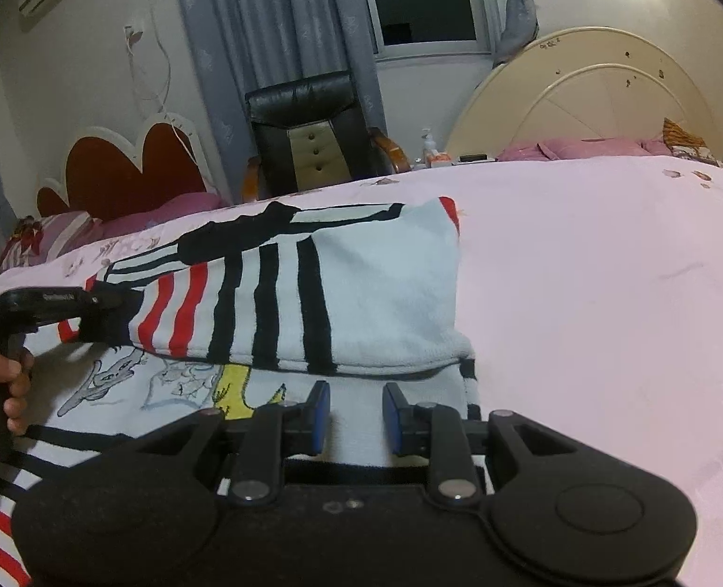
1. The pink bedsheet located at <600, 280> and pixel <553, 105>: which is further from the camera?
Pixel <553, 105>
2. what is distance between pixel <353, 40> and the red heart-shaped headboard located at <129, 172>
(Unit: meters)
Roughly 1.29 m
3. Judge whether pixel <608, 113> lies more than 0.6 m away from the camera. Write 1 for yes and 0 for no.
1
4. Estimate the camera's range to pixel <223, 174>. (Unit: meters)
Roughly 1.58 m
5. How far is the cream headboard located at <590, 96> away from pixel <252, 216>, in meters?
Roughly 1.76 m
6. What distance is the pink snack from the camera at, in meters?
Not visible
